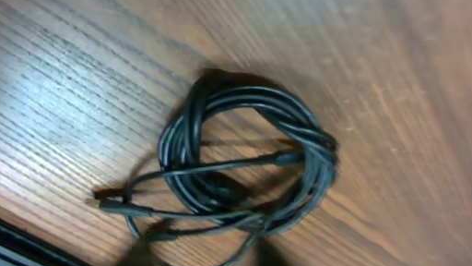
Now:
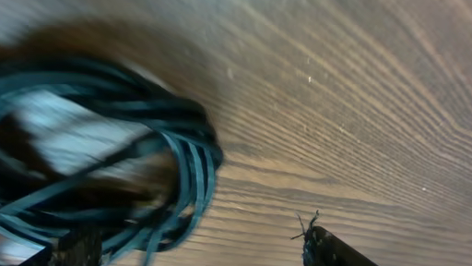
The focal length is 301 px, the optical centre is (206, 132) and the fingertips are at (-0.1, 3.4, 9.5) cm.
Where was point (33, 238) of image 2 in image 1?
[184, 195]
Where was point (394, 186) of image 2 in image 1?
[412, 247]
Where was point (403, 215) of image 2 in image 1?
out of view
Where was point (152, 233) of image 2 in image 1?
[265, 217]
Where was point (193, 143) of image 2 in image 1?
[327, 164]
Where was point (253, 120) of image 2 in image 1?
[346, 165]
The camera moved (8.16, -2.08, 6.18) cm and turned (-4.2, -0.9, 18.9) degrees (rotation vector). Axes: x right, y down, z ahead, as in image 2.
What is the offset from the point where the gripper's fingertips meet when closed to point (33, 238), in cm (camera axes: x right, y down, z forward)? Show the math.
Match in image 1: (184, 195)
Lens distortion: small
With the camera's turn undone = (184, 195) rotated by (4.2, 0.9, -18.9) degrees = (207, 176)
Shift in x = 207 - 33 = 174 px
Pixels from centre = 207 - 206 = 1 px
Depth = (focal length · move right - pixels from centre · move ahead) / shift = (301 · 8.16 - 1 · 6.18) / 174 = (2456.16 - 6.18) / 174 = 2449.98 / 174 = 14.1 cm
Right of the camera = (x - centre x) · depth / focal length = (33 - 206) · 14.1 / 301 = -8.1 cm
Down from the camera = (y - centre y) · depth / focal length = (238 - 132) · 14.1 / 301 = 5.0 cm
Offset = (right, down, depth) - fingertips = (-8.1, 5.0, 14.1) - (-0.1, 3.4, 9.5) = (-8.0, 1.6, 4.6) cm
Is that point where the fingertips would close? no
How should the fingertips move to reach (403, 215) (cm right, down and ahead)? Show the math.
Match in image 1: out of view, so can't triangulate
Estimated depth ≈ 24.5 cm
Right of the camera ≈ 16.3 cm
Down from the camera ≈ 6.8 cm
Offset = (right, down, depth) - fingertips = (16.3, 6.8, 24.5) - (-0.1, 3.4, 9.5) = (16.4, 3.4, 15.0) cm
Is that point where the fingertips would close? no
